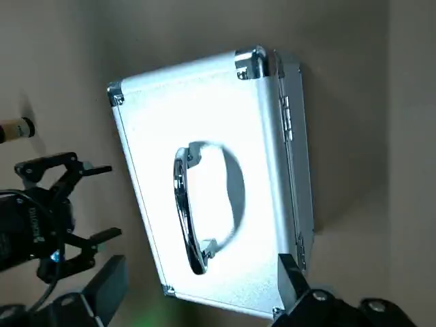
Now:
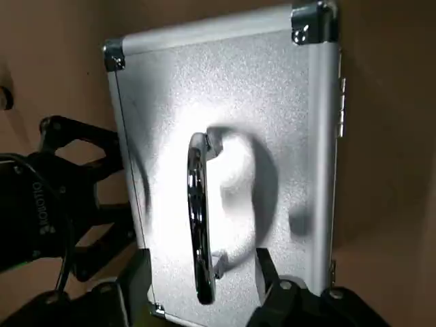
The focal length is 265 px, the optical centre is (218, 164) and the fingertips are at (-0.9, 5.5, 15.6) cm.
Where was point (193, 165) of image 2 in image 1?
[177, 172]
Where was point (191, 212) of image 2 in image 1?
[178, 208]
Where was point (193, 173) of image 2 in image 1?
[178, 178]
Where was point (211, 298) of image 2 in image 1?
[202, 270]
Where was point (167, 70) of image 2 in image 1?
[156, 103]
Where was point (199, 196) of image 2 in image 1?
[182, 195]
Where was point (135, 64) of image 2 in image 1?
[132, 100]
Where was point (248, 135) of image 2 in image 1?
[218, 146]
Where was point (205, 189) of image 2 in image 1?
[186, 189]
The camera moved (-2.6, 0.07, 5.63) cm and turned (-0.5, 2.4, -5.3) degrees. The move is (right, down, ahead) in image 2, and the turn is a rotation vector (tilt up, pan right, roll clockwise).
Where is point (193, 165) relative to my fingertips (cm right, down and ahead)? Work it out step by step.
In image 1: (177, 172)
Lens distortion: small
Corrected for the turn = (177, 172) rotated by (0.5, -2.4, 5.3) degrees = (165, 165)
Disparity in x = 165 − 193 = -28 px
Pixels from centre = 165 − 218 = -53 px
Depth = (focal length × move right − pixels from centre × move ahead) / disparity = (265 × (-2.6) − (-53) × 5.63) / (-28) = (-689 − (-298.39)) / (-28) = -390.61 / (-28) = 14.0 cm
Right of the camera = (x − centre x) × depth / focal length = (193 − 218) × 14.0 / 265 = -1.3 cm
Down from the camera = (y − centre y) × depth / focal length = (165 − 164) × 14.0 / 265 = 0.1 cm
Offset = (right, down, depth) − fingertips = (-1.3, 0.1, 14.0) − (-0.9, 5.5, 15.6) = (-0.4, -5.4, -1.6) cm
Between the fingers? no
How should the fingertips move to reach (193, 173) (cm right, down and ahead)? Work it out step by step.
In image 1: (178, 178)
Lens distortion: small
Corrected for the turn = (178, 178) rotated by (0.5, -2.4, 5.3) degrees = (166, 171)
Disparity in x = 166 − 193 = -27 px
Pixels from centre = 166 − 218 = -52 px
Depth = (focal length × move right − pixels from centre × move ahead) / disparity = (265 × (-2.6) − (-52) × 5.63) / (-27) = (-689 − (-292.76)) / (-27) = -396.24 / (-27) = 14.7 cm
Right of the camera = (x − centre x) × depth / focal length = (193 − 218) × 14.7 / 265 = -1.4 cm
Down from the camera = (y − centre y) × depth / focal length = (173 − 164) × 14.7 / 265 = 0.5 cm
Offset = (right, down, depth) − fingertips = (-1.4, 0.5, 14.7) − (-0.9, 5.5, 15.6) = (-0.5, -5.0, -0.9) cm
Between the fingers? no
